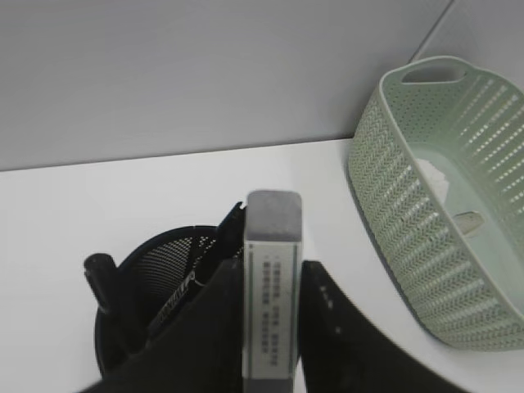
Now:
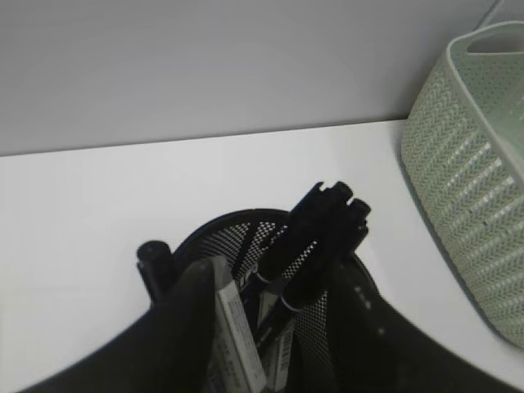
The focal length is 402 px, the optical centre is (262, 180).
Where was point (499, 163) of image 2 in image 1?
[418, 183]
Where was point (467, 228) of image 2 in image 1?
[400, 235]
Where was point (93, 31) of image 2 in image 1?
[60, 67]
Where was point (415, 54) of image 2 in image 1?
[356, 82]
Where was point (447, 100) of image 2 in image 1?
[379, 126]
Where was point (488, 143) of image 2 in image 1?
[410, 165]
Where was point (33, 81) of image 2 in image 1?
[5, 110]
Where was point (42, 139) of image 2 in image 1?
[14, 159]
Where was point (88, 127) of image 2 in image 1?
[58, 148]
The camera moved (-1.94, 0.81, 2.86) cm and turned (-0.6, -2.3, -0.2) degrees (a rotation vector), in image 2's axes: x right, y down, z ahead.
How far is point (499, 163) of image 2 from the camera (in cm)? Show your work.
Same point in image 1: (418, 183)
Lens distortion: small
Without the rotation = (418, 183) rotated by (0.6, 2.3, 0.2) degrees = (437, 179)
Disparity in x = 437 - 499 = -62 px
Pixels from centre = 437 - 262 = 175 px
Depth = (focal length * move right - pixels from centre * move ahead) / disparity = (402 * (-1.94) - 175 * 2.86) / (-62) = (-779.88 - 500.5) / (-62) = -1280.38 / (-62) = 20.7 cm
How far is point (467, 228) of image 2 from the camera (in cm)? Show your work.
Same point in image 1: (400, 235)
Lens distortion: small
Without the rotation = (400, 235) rotated by (0.6, 2.3, 0.2) degrees = (418, 232)
Disparity in x = 418 - 467 = -49 px
Pixels from centre = 418 - 262 = 156 px
Depth = (focal length * move right - pixels from centre * move ahead) / disparity = (402 * (-1.94) - 156 * 2.86) / (-49) = (-779.88 - 446.16) / (-49) = -1226.04 / (-49) = 25.0 cm
